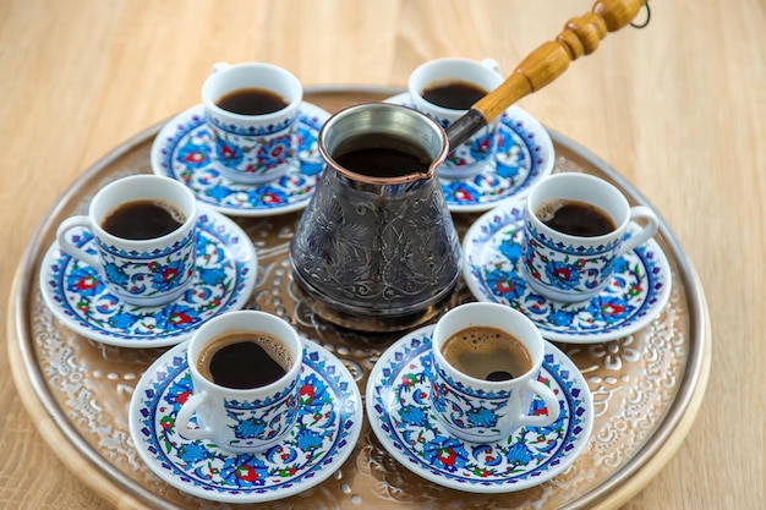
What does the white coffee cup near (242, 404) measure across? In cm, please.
Width-wise, the white coffee cup near (242, 404) comes in at 6 cm.

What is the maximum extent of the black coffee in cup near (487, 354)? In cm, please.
The longest side of the black coffee in cup near (487, 354) is approximately 5 cm.

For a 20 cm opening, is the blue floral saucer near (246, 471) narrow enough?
Yep.

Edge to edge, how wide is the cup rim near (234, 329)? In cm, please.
The physical width of the cup rim near (234, 329) comes out to 6 cm.

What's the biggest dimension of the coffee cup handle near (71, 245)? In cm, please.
In real life, the coffee cup handle near (71, 245) is about 3 cm long.

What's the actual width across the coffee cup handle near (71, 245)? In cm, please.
The real width of the coffee cup handle near (71, 245) is roughly 2 cm.

